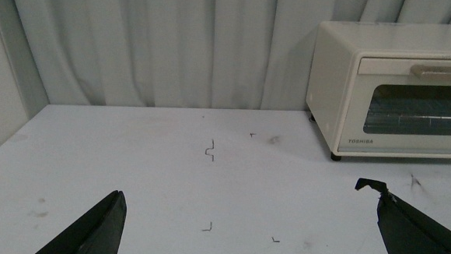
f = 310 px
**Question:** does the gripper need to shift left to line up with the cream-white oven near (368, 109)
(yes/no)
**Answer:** No.

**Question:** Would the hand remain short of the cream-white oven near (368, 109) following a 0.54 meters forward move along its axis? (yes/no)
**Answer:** No.

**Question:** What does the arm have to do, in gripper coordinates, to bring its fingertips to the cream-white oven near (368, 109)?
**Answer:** Right 0.220 meters / down 0.139 meters / forward 0.338 meters.

